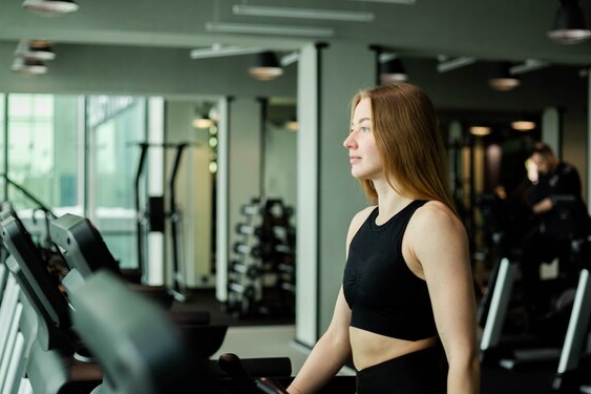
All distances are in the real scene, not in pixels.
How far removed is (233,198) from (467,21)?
4.39 metres

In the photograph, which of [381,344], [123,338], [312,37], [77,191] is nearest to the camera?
[123,338]

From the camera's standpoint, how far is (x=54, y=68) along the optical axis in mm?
10001

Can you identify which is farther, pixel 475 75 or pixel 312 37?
pixel 475 75

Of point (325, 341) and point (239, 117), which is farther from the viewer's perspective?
point (239, 117)

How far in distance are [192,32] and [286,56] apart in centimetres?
356

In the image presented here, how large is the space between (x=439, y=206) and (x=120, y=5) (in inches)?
217

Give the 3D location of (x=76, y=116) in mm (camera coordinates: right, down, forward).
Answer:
(-3018, -1112, 12374)

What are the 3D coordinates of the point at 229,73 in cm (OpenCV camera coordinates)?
(-78, -146, 1062)

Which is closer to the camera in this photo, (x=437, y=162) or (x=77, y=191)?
(x=437, y=162)

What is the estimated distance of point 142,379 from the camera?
572 mm

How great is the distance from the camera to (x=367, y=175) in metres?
1.80

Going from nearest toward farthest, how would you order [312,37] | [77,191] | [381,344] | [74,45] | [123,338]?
[123,338] < [381,344] < [312,37] < [74,45] < [77,191]

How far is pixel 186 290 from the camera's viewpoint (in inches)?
493

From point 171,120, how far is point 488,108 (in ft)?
14.7

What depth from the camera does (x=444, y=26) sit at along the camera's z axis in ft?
24.6

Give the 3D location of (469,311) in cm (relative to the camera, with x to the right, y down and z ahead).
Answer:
(32, 21, 165)

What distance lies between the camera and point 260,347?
7.53 meters

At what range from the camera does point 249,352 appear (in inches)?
285

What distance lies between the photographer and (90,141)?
12426mm

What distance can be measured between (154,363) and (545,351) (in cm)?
672

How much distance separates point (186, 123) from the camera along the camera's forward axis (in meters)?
13.0

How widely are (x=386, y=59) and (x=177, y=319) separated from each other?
648 cm
